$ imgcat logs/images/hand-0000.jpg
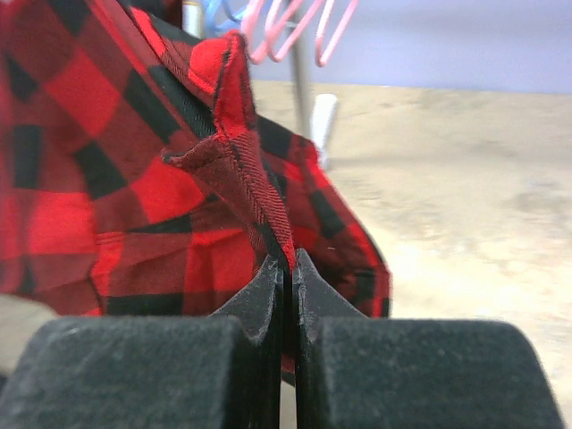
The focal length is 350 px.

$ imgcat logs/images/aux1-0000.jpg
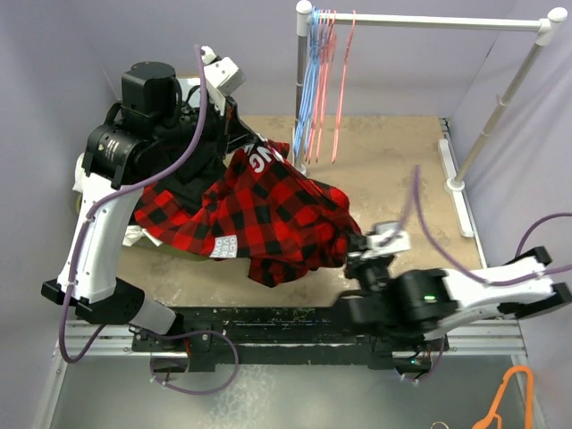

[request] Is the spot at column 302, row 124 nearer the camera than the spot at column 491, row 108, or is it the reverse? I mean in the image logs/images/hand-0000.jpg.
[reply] The spot at column 302, row 124
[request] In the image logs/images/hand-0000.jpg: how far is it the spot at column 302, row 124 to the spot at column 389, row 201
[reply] Approx. 191 mm
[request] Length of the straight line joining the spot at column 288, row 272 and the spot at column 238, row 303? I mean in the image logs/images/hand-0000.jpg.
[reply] Approx. 30 mm
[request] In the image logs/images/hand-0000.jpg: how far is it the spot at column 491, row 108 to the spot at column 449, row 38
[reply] Approx. 159 mm
